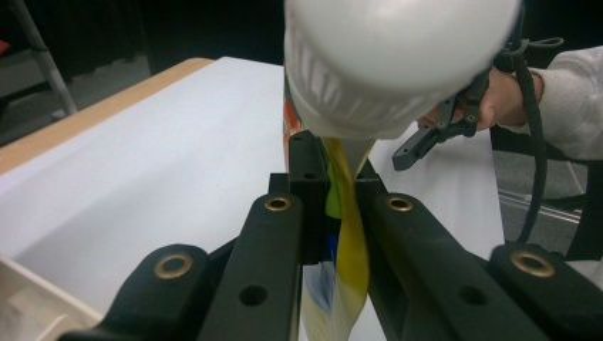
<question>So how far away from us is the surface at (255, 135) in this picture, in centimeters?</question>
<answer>Maybe 41.1 cm.</answer>
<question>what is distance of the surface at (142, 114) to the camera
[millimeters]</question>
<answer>It's about 450 mm away.</answer>
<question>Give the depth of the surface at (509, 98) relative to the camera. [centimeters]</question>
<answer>28.6 cm from the camera.</answer>
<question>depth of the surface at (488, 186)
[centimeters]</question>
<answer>It's about 34.2 cm away.</answer>
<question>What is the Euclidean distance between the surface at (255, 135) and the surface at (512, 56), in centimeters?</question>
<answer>Close to 28.8 cm.</answer>
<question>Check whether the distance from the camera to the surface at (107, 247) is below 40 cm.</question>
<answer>yes</answer>
